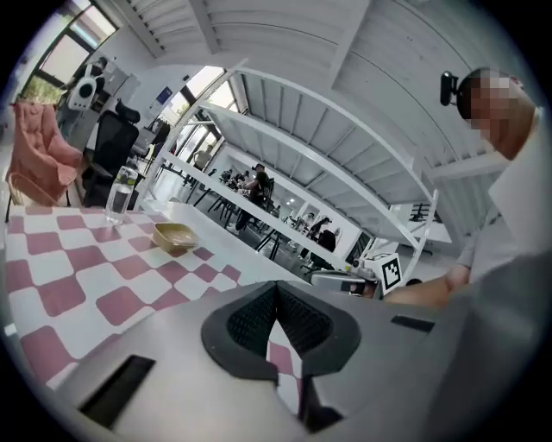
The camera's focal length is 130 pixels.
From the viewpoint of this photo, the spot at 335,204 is 1.173 meters away.
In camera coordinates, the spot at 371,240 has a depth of 1.285 meters.
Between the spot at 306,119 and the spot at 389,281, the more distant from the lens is the spot at 306,119.
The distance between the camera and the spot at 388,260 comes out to 0.199 meters.
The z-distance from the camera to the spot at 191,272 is 0.345 meters.
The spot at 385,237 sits 1.065 meters from the camera.
